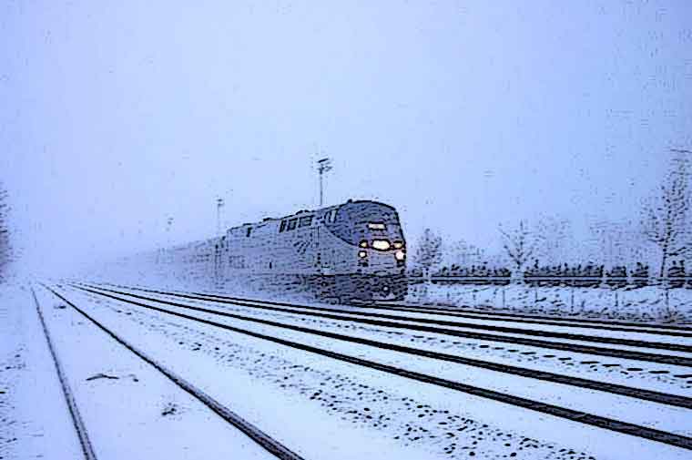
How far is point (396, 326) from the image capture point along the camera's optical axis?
15.6 m

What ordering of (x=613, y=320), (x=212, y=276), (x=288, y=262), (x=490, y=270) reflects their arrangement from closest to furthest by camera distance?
(x=613, y=320)
(x=288, y=262)
(x=490, y=270)
(x=212, y=276)

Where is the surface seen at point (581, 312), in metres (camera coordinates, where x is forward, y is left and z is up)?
(20.67, -8.06, -2.84)

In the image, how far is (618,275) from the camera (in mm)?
26891

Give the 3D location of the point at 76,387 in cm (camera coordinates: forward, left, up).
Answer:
(948, 423, -247)

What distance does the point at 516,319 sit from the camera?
1794 centimetres

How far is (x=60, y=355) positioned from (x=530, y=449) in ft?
35.6

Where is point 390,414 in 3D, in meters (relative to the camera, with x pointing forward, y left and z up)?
(7.09, -0.52, -2.16)

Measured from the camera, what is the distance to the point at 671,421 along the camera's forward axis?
20.7 feet

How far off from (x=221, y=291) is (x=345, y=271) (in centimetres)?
2116

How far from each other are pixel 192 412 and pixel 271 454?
2.21m

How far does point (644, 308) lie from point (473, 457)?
57.9 feet

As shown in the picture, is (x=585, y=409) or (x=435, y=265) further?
(x=435, y=265)

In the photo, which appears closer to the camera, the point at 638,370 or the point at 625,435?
the point at 625,435

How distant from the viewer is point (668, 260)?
116 feet

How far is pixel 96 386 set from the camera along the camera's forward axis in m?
9.51

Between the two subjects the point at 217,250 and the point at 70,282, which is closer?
the point at 217,250

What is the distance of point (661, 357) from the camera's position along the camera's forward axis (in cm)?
980

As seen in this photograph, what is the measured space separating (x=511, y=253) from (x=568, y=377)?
4772 cm

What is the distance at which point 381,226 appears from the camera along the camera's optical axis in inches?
939

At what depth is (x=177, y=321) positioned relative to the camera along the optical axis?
19719mm

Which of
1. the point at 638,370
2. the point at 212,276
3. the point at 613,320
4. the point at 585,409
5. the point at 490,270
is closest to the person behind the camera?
the point at 585,409

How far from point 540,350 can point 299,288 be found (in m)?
16.7
